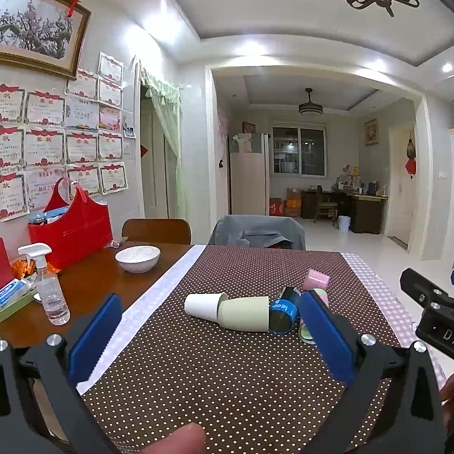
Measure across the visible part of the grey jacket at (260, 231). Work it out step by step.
True size ≈ 50.4 cm
Edges: (213, 228), (304, 234)
Size in pixels = √((304 - 213)² + (234 - 228)²) = 91 px
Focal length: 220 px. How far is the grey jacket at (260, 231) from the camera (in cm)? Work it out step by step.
Distance = focal length × true size / size in pixels = 220 × 50.4 / 91 = 121.8 cm
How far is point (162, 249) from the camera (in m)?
0.96
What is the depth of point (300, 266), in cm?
72.7
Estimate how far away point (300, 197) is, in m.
4.71
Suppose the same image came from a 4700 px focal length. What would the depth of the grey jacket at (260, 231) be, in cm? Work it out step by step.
Distance = focal length × true size / size in pixels = 4700 × 50.4 / 91 = 2603.1 cm
